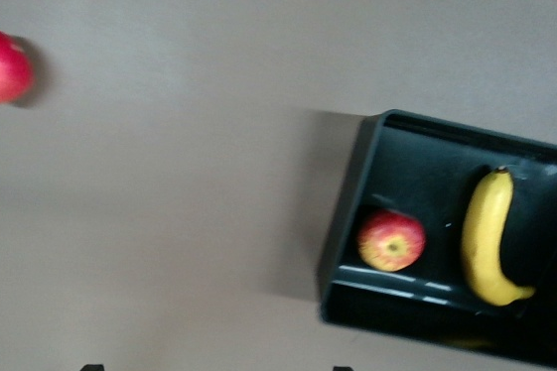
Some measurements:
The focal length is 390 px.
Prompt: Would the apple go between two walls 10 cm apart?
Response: yes

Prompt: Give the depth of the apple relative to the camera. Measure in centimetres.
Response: around 44.5 cm

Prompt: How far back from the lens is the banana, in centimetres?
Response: around 46.2 cm

